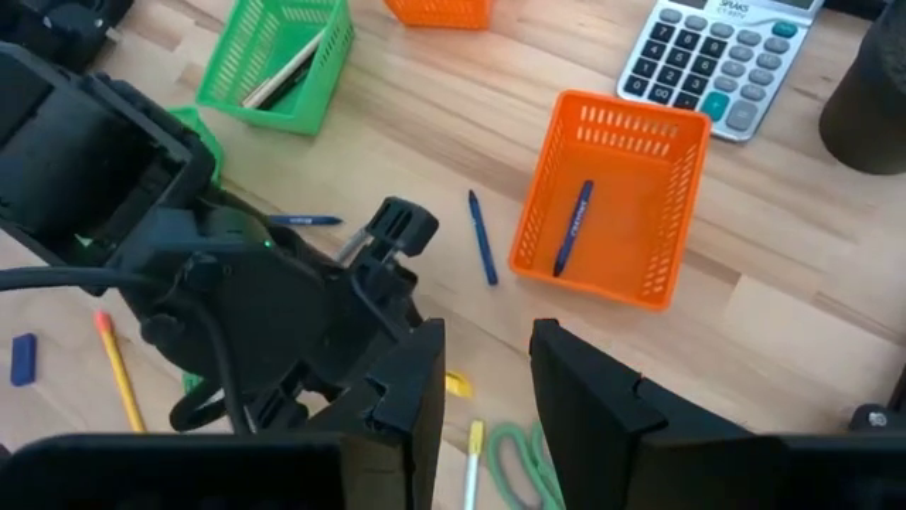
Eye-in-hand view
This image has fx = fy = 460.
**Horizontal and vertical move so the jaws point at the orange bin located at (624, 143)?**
Along its own axes, the gripper should go toward the orange bin located at (624, 143) by 13.7cm right and 1.1cm up.

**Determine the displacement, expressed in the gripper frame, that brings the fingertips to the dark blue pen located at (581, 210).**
The fingertips will meet the dark blue pen located at (581, 210) after a gripper-frame move of 9.9cm right, 4.1cm down and 27.8cm forward.

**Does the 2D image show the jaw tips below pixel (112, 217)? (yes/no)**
Yes.

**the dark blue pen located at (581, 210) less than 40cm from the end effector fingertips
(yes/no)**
yes

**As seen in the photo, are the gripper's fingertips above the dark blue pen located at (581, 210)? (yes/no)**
No.

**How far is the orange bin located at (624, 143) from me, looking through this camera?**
The depth of the orange bin located at (624, 143) is 38.7cm.

